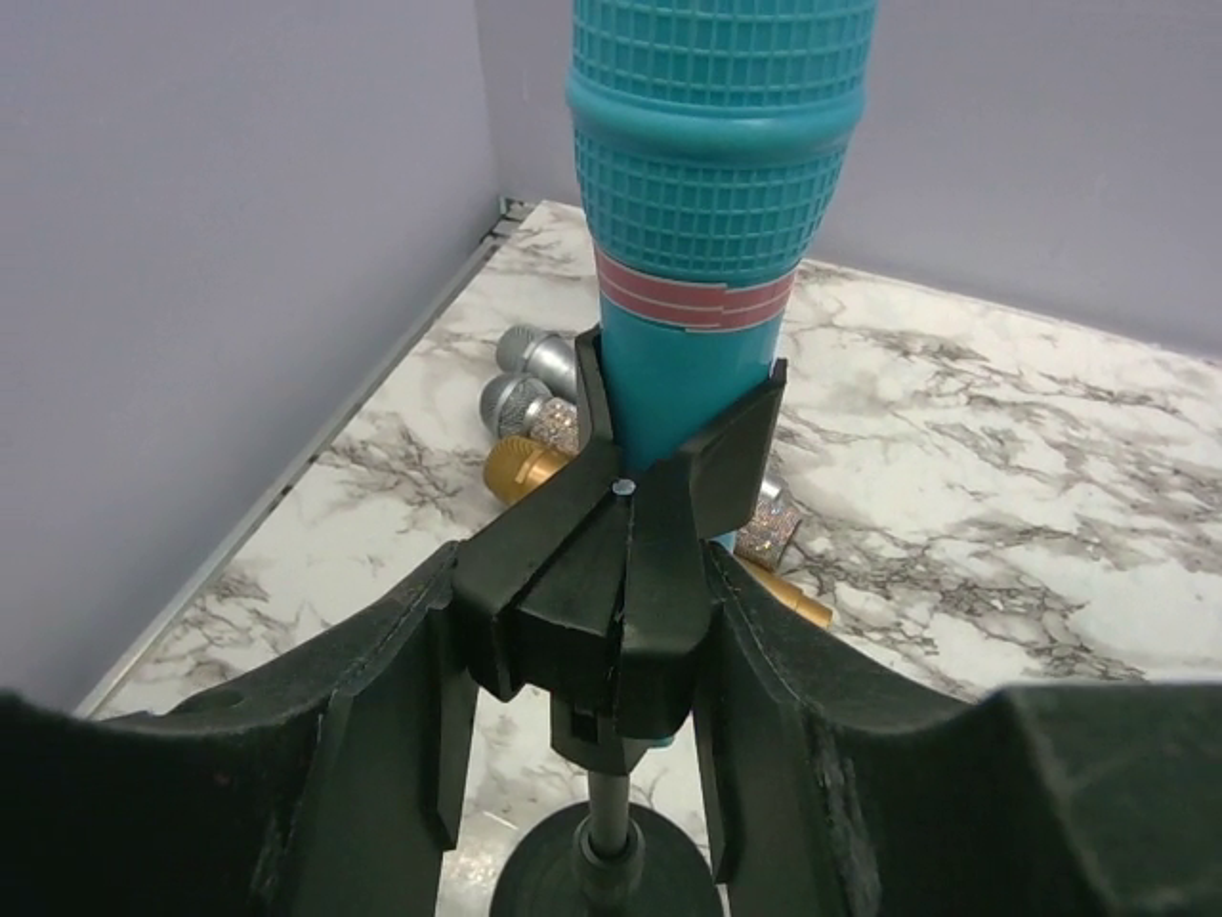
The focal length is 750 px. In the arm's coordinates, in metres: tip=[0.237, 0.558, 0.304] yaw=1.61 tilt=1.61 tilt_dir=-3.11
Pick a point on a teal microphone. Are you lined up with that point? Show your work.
Teal microphone: at (716, 230)
Spot straight below the gripper: (585, 561)
Gap right in the image ~ 0.021 m
Gap up in the image ~ 0.011 m
Image right, in the arm's axes = (cos(yaw), sin(yaw)) = (cos(1.61), sin(1.61)) = (-0.039, 0.999)
Image up, in the arm's axes = (-sin(yaw), cos(yaw)) = (-0.999, -0.039)
Move = gap right * image right + gap up * image up = 0.021 * (-0.039, 0.999) + 0.011 * (-0.999, -0.039) = (-0.012, 0.021) m
Target = tip + move = (0.237, 0.558) + (-0.012, 0.021) = (0.225, 0.579) m
Length of the move = sqrt((-0.012)**2 + 0.021**2) = 0.024 m
Lined up (within 0.02 m)? 0.024 >= 0.02, so no
